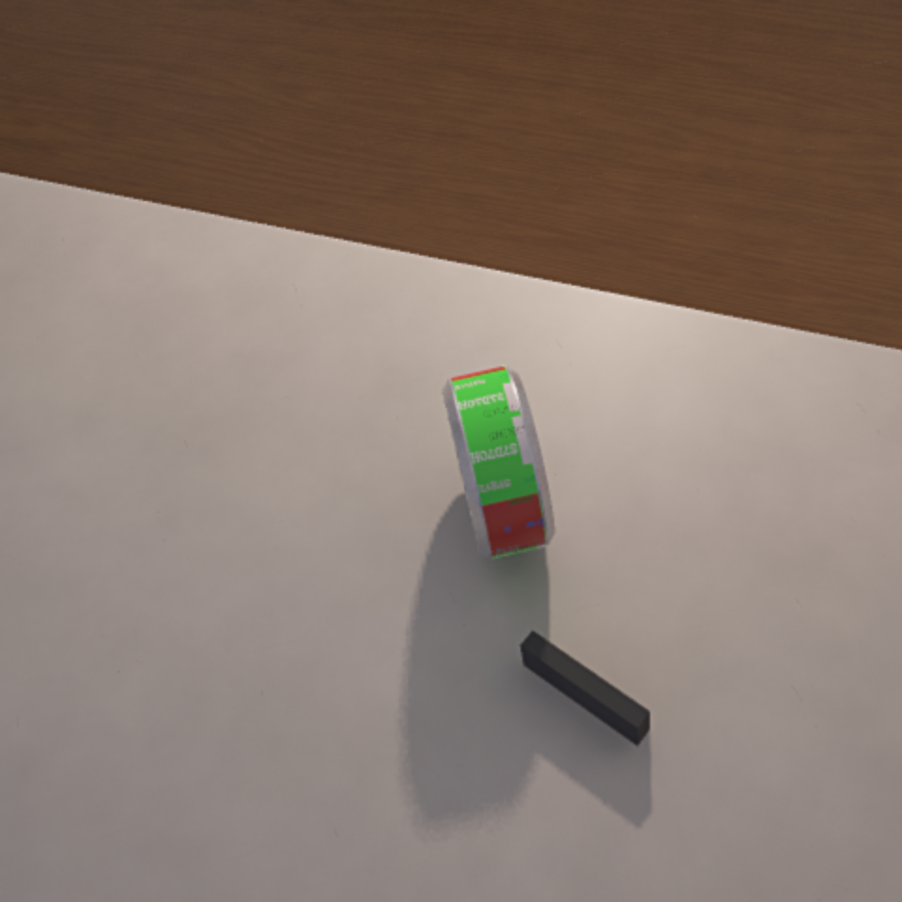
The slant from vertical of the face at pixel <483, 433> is 74 degrees.
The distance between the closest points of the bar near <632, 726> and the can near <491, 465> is 3.6 centimetres.
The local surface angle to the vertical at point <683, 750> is 90 degrees.
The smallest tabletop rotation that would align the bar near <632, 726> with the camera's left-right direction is 41 degrees.
